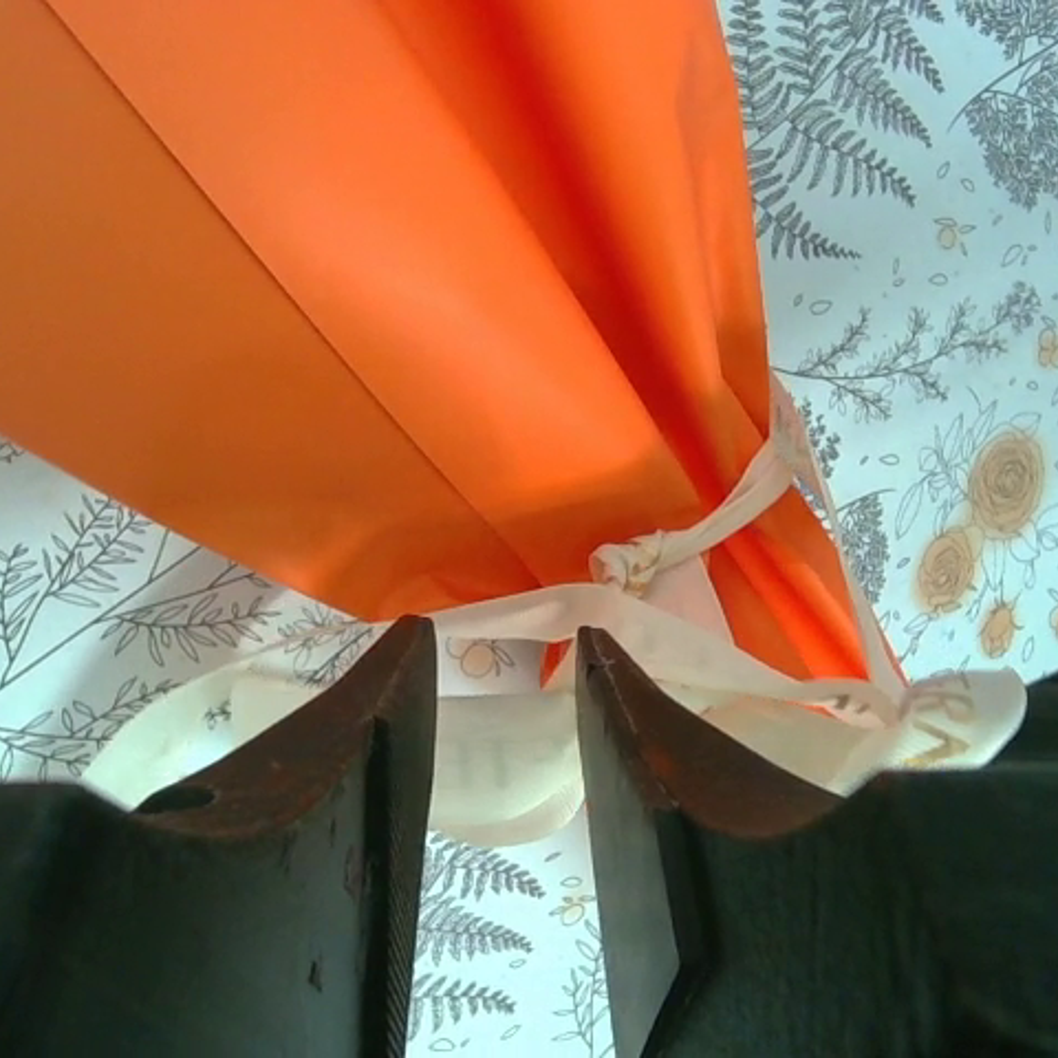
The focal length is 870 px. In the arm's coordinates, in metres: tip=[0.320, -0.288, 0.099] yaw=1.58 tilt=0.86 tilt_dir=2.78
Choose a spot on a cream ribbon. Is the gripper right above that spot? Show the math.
Cream ribbon: pixel (505, 761)
Spot straight below the gripper: (444, 608)
Offset right in the image ≈ 0.008 m
Offset up in the image ≈ -0.029 m
Image right, in the arm's axes = (cos(yaw), sin(yaw)) = (cos(1.58), sin(1.58)) = (-0.009, 1.000)
Image up, in the arm's axes = (-sin(yaw), cos(yaw)) = (-1.000, -0.009)
Move = offset right * image right + offset up * image up = 0.008 * (-0.009, 1.000) + (-0.029) * (-1.000, -0.009) = (0.029, 0.008) m
New position = tip + move = (0.320, -0.288) + (0.029, 0.008) = (0.349, -0.280) m
Distance to move = sqrt(0.029^2 + 0.008^2) = 0.030 m
Lined up (within 0.02 m)? 0.030 >= 0.02, so no
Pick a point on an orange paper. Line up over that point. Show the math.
Orange paper: pixel (241, 287)
Spot straight below the gripper: (444, 608)
Offset right in the image ≈ -0.041 m
Offset up in the image ≈ 0.058 m
Image right, in the arm's axes = (cos(yaw), sin(yaw)) = (cos(1.58), sin(1.58)) = (-0.009, 1.000)
Image up, in the arm's axes = (-sin(yaw), cos(yaw)) = (-1.000, -0.009)
Move = offset right * image right + offset up * image up = -0.041 * (-0.009, 1.000) + 0.058 * (-1.000, -0.009) = (-0.058, -0.042) m
New position = tip + move = (0.320, -0.288) + (-0.058, -0.042) = (0.262, -0.330) m
Distance to move = sqrt((-0.058)^2 + (-0.042)^2) = 0.072 m
Lined up before the move (within 0.02 m)? 0.072 >= 0.02, so no
